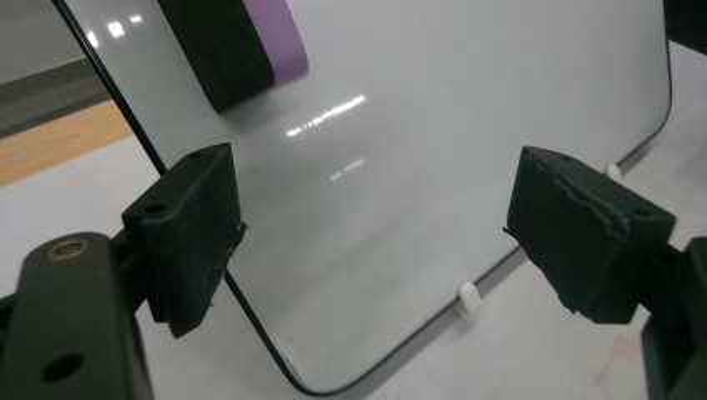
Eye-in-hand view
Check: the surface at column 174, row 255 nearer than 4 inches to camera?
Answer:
yes
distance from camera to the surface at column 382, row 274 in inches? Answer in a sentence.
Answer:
The range from the camera to the surface at column 382, row 274 is 7.7 inches.
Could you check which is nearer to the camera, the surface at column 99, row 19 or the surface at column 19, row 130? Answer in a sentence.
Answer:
In the comparison between the surface at column 99, row 19 and the surface at column 19, row 130, the closer to the camera is the surface at column 99, row 19.
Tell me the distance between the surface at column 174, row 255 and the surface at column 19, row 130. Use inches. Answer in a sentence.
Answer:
distance from the surface at column 174, row 255 to the surface at column 19, row 130 is roughly 58.3 inches
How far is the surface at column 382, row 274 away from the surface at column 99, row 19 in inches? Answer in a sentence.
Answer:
The segment joining the surface at column 382, row 274 and the surface at column 99, row 19 has a length of 6.4 inches.
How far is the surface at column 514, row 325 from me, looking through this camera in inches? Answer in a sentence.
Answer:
From where the picture was taken, the surface at column 514, row 325 is about 9.6 inches away.
